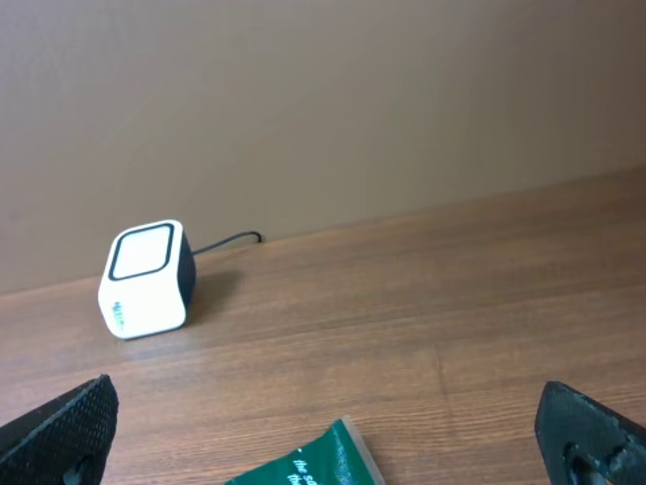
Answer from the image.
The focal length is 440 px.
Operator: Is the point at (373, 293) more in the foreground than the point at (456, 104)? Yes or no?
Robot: yes
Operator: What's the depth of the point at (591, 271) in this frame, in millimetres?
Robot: around 410 millimetres
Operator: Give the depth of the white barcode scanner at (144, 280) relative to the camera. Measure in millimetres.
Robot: around 465 millimetres
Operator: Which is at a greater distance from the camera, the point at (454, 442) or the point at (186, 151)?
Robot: the point at (186, 151)
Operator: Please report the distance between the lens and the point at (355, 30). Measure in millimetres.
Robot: around 512 millimetres
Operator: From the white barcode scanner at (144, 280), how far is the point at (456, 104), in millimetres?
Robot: around 428 millimetres
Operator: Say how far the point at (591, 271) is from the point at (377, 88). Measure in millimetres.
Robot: around 317 millimetres
